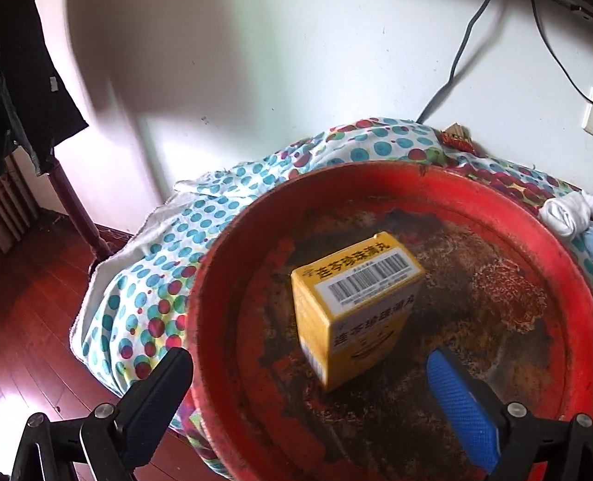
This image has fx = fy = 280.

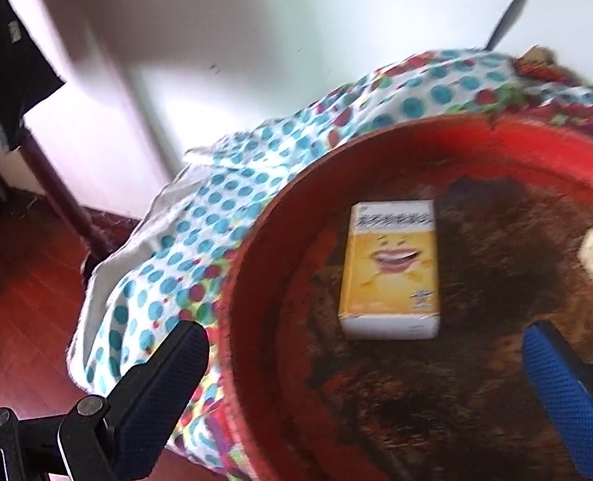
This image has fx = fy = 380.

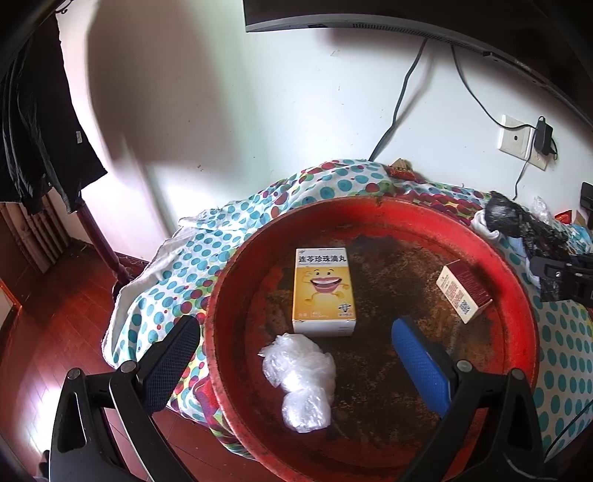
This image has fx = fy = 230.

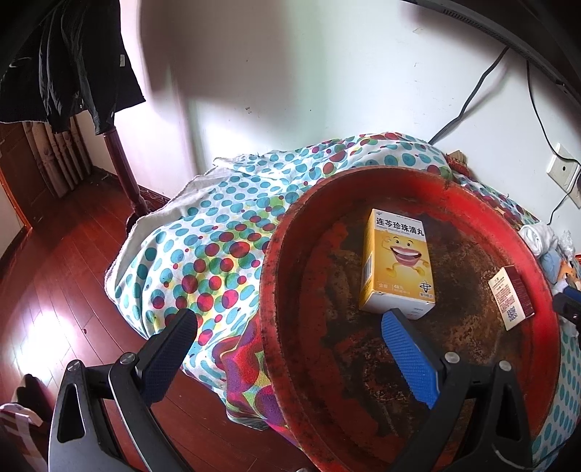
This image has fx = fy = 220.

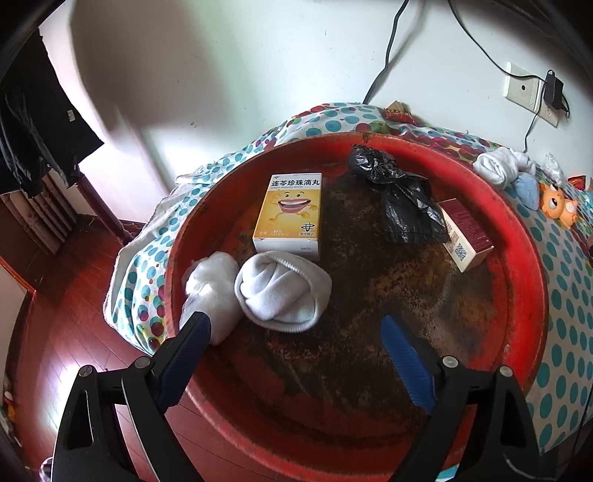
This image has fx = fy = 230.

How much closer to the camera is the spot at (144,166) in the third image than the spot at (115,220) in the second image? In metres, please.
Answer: 0.657
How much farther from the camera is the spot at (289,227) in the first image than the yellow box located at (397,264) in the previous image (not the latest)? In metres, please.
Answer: 0.119
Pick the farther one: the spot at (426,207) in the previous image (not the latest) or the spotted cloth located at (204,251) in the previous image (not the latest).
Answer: spotted cloth located at (204,251) in the previous image (not the latest)
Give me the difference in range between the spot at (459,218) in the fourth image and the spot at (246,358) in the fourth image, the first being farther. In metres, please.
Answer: 0.104
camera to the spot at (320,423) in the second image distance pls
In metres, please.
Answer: 0.190
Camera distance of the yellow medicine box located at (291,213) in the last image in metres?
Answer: 0.184
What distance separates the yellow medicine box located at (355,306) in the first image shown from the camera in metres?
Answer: 0.106
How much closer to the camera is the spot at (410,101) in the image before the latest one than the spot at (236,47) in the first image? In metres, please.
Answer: 0.124
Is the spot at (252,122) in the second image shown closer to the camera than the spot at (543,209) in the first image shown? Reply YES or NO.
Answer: NO.
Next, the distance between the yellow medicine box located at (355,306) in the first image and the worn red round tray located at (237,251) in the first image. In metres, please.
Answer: 0.137
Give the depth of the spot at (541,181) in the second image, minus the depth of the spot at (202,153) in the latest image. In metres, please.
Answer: -0.337
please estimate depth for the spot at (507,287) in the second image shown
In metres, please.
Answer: 0.212
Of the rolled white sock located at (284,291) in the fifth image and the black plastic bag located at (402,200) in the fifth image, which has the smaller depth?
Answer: rolled white sock
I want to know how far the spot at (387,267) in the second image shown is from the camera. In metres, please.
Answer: 0.210
